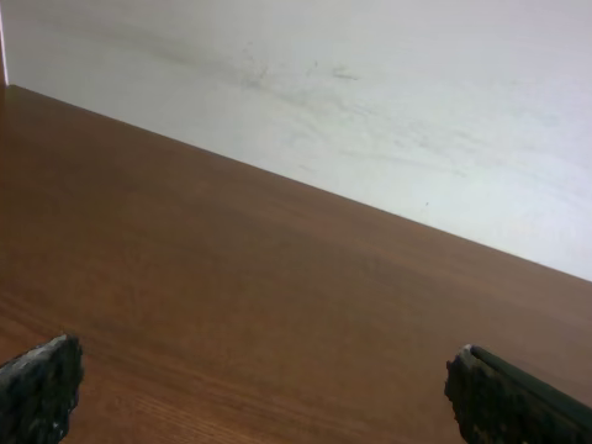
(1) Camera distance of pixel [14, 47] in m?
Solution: 0.606
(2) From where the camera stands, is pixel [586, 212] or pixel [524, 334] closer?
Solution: pixel [524, 334]
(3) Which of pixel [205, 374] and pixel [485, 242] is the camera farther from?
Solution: pixel [485, 242]
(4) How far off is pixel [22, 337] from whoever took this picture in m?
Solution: 0.266
